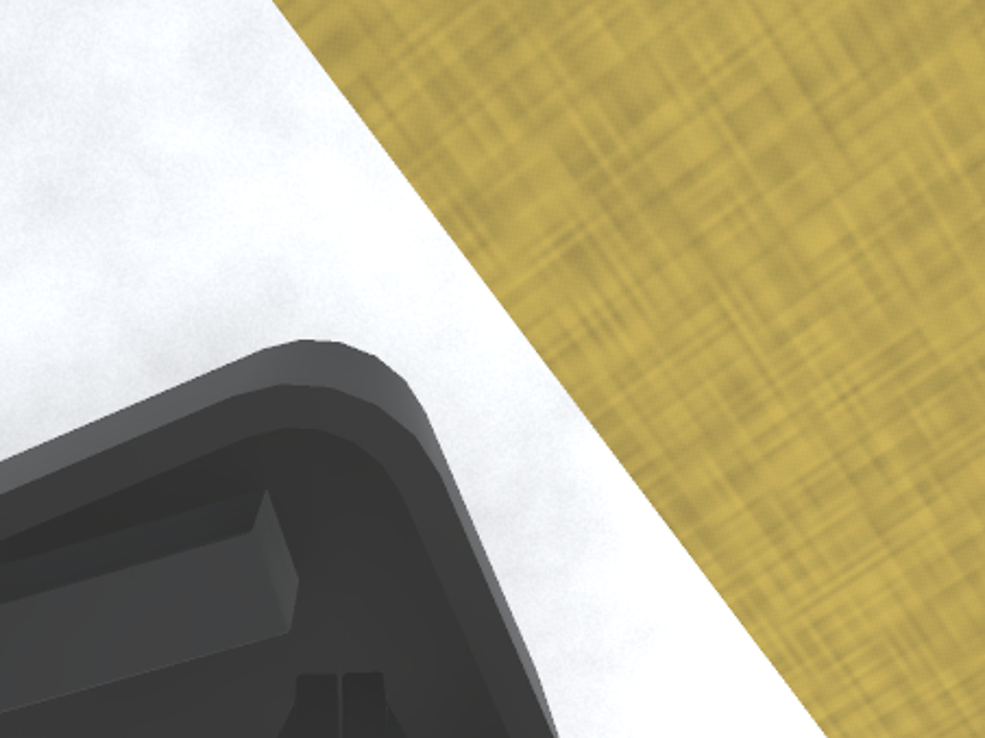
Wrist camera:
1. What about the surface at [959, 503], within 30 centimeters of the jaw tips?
Yes.
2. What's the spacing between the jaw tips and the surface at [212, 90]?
The gap between the jaw tips and the surface at [212, 90] is about 127 millimeters.
